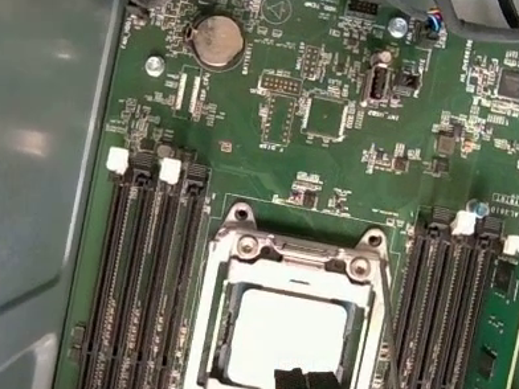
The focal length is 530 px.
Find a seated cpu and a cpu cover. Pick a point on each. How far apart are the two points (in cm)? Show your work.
Seated cpu: at (286, 330), depth ≈ 20.8 cm
Cpu cover: at (294, 257), depth ≈ 21.1 cm
Difference across the image ≈ 2.9 cm
Depth difference = 21.1 - 20.8 = 0.3 cm
Distance = √(difference across the image² + depth difference²) = √(2.9² + 0.3²) = 2.9 cm
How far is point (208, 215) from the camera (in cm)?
21.5
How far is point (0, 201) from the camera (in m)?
0.148
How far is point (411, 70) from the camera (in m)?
0.216
